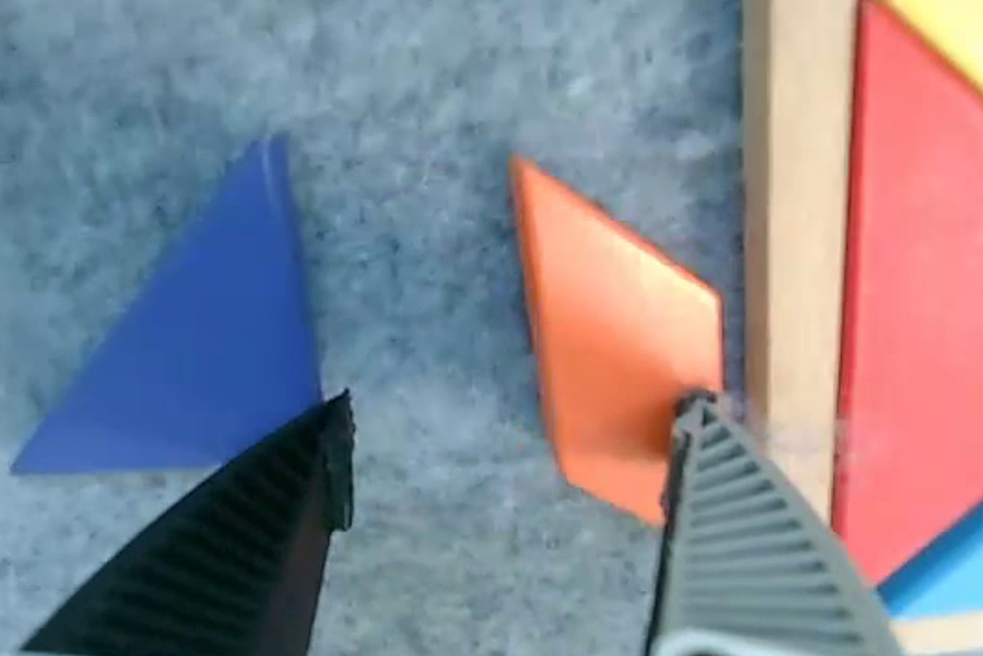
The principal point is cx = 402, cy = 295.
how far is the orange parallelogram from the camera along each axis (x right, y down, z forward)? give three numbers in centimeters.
(2.9, 0.4, 11.2)
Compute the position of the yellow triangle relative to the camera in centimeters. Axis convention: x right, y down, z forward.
(5.9, -3.1, 9.0)
